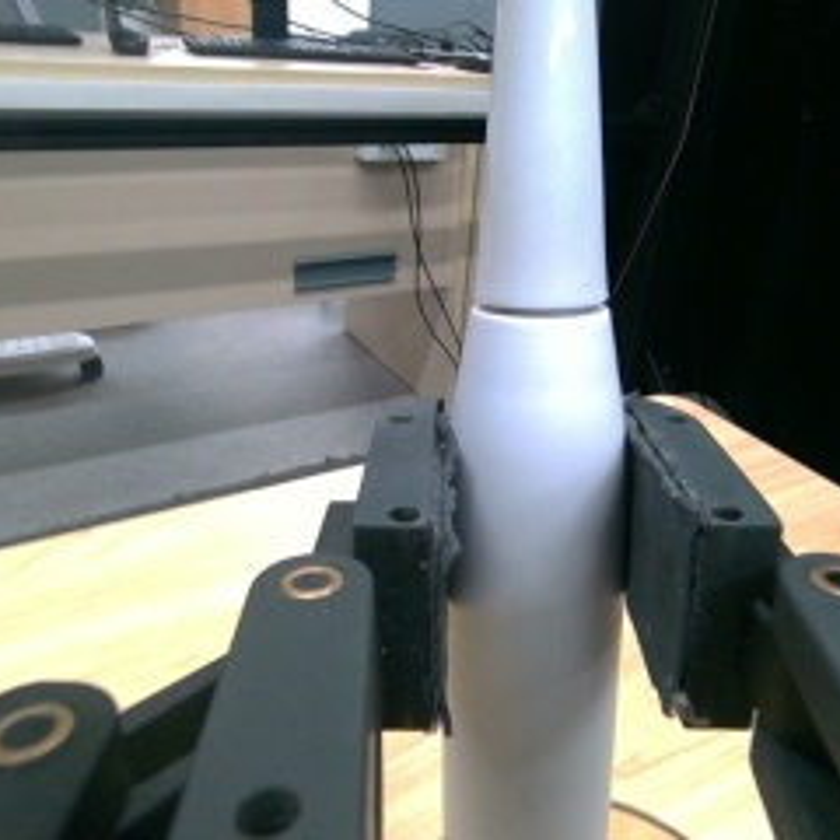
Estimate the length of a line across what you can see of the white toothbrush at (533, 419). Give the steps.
Real span: about 2.1 cm
Opposite edges: (452, 418), (620, 422)
Span in the image = sqrt((620 - 452)^2 + (422 - 418)^2) = 168 px
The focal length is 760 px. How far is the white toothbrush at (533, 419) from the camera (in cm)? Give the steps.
Distance from the camera = focal length * real span / span in the image = 760 * 2.1 / 168 = 9.5 cm
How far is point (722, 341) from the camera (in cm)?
139.3
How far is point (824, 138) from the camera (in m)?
1.142
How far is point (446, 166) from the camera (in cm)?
140.1
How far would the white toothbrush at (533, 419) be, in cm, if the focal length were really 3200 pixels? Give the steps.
Distance from the camera = focal length * real span / span in the image = 3200 * 2.1 / 168 = 40.0 cm
